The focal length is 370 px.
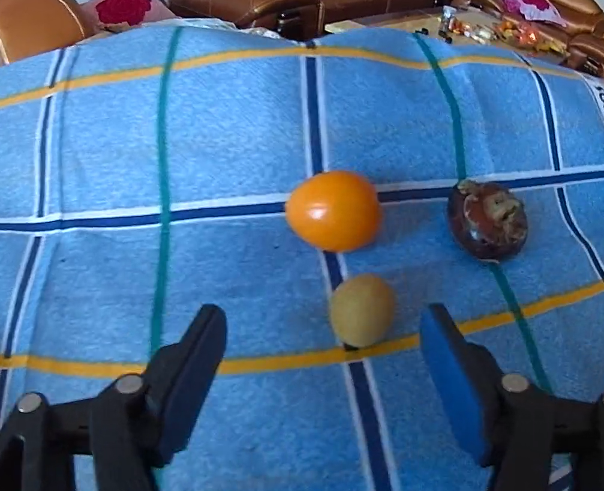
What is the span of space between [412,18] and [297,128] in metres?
1.729

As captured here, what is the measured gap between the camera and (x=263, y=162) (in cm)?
17.5

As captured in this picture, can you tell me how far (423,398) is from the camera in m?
0.123

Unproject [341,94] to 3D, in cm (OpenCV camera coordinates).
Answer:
(1.9, -7.5, 17.3)

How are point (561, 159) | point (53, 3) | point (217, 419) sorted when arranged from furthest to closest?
point (53, 3), point (561, 159), point (217, 419)

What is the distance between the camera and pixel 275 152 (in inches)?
6.85

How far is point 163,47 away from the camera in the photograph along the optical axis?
0.567ft

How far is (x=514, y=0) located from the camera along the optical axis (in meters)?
2.114

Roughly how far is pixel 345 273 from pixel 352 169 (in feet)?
0.174

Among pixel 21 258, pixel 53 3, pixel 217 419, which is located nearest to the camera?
pixel 217 419

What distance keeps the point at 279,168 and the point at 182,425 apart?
13.0 centimetres

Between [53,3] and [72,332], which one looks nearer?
[72,332]

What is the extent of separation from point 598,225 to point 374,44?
18.6cm

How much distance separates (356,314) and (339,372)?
23mm

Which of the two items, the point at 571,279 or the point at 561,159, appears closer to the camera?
the point at 571,279

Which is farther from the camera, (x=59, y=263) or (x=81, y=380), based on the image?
(x=59, y=263)

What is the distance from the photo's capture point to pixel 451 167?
7.12 inches

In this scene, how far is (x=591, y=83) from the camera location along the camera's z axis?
0.196 metres

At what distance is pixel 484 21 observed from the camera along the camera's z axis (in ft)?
4.870

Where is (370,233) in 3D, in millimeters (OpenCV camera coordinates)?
(29, -5, 155)

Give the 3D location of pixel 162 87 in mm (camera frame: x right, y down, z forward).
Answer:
(-73, -80, 167)

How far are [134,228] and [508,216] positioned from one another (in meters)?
0.180

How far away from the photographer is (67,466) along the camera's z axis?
0.185 feet
